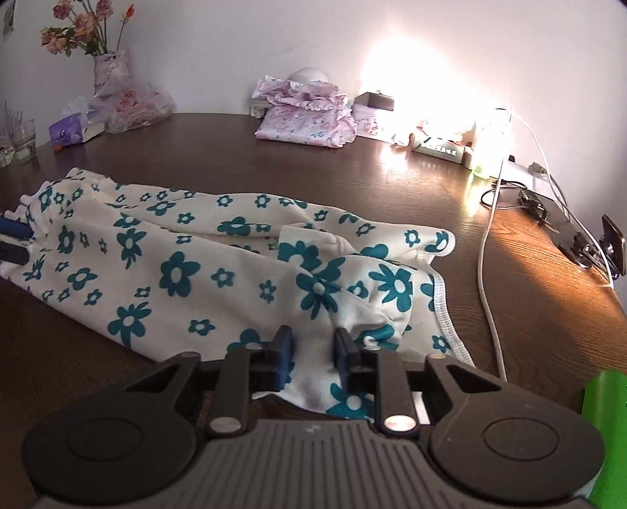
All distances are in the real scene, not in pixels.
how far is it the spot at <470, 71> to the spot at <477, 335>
571 mm
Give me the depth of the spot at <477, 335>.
189 mm
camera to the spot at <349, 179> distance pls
382 mm
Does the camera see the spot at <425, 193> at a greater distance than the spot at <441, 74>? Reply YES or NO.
NO
